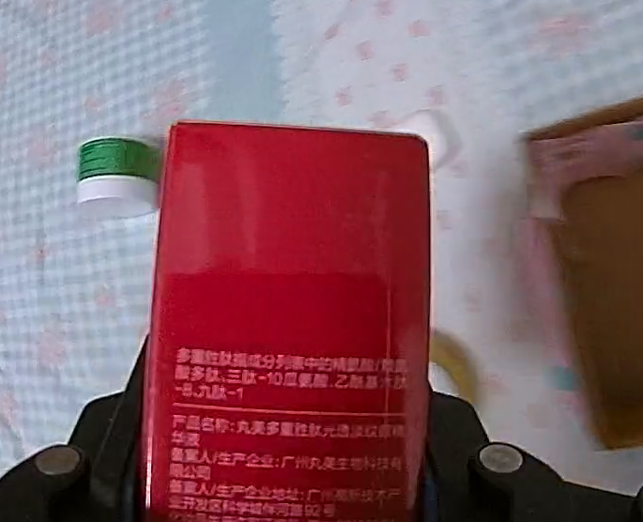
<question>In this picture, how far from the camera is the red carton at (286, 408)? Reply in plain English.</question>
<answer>I'd estimate 8.5 cm.</answer>
